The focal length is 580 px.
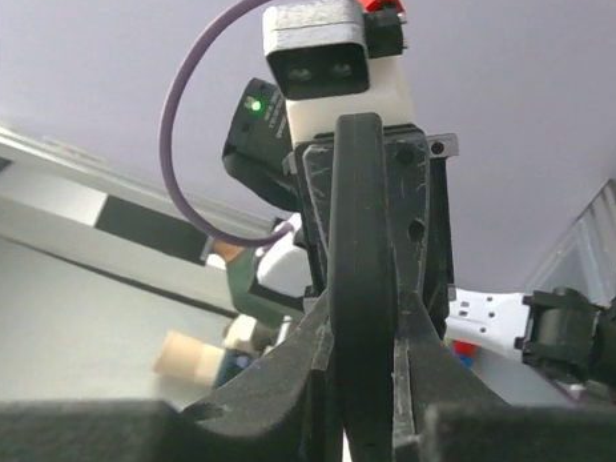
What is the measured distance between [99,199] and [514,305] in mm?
3429

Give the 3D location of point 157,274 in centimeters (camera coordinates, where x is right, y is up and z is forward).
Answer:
(-87.7, -26.1, 361.9)

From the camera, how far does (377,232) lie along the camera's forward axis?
0.381ft

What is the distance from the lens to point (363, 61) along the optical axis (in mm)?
249

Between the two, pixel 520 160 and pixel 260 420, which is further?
pixel 520 160

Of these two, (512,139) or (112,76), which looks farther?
(112,76)

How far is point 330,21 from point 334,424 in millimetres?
180

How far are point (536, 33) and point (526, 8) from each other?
35 millimetres

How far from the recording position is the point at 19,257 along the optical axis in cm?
357.7

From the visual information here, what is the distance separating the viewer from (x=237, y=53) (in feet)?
2.534

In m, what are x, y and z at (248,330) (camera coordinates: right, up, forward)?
(-0.326, -0.567, 3.381)

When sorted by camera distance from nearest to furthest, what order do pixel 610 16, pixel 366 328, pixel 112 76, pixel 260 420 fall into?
1. pixel 260 420
2. pixel 366 328
3. pixel 610 16
4. pixel 112 76

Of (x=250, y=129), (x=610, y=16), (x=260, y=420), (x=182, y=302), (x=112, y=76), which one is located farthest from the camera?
(x=182, y=302)

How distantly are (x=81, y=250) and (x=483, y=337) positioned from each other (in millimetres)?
3385

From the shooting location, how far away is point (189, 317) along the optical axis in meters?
3.586

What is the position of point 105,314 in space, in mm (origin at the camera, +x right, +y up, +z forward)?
(-1116, -470, 3448)

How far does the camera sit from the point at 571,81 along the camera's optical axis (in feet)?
2.301

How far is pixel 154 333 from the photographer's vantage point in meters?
3.448

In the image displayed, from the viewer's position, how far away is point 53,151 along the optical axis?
3.047ft

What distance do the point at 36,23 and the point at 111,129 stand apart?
0.165 meters

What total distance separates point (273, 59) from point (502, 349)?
441mm

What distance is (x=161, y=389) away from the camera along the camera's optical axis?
321.3cm

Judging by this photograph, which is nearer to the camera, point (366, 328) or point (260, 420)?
point (260, 420)
